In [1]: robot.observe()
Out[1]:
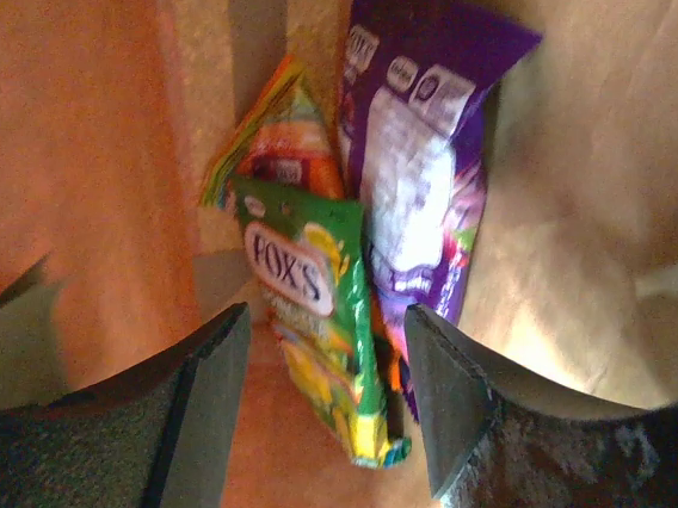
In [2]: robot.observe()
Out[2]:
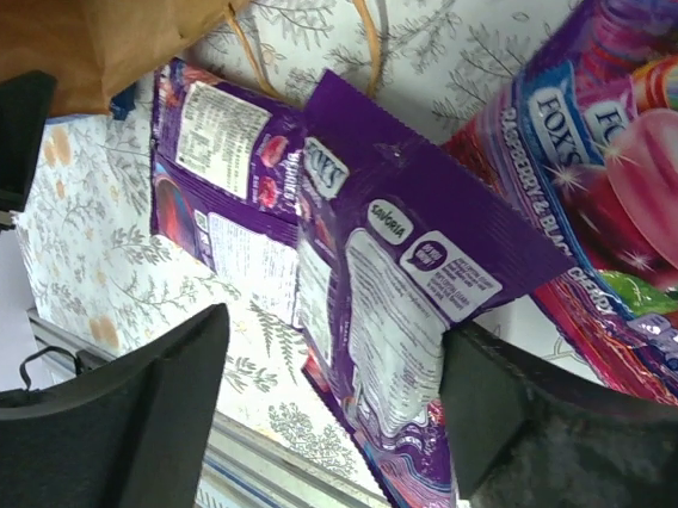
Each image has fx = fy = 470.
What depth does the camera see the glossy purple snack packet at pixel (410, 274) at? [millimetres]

It's roughly 139 mm from the lens.

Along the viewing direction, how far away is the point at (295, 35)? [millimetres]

Roughly 235 mm from the viewpoint.

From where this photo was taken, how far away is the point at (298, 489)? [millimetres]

About 342 mm from the camera.

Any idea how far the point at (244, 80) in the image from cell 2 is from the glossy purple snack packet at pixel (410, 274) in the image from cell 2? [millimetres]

Looks like 182 mm.

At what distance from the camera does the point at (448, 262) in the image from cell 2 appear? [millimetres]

Its depth is about 131 mm.

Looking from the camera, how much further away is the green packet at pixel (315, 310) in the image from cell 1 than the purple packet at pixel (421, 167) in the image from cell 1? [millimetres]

Approximately 82 mm.

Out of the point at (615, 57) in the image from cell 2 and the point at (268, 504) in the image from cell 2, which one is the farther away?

The point at (268, 504) in the image from cell 2 lies farther out.

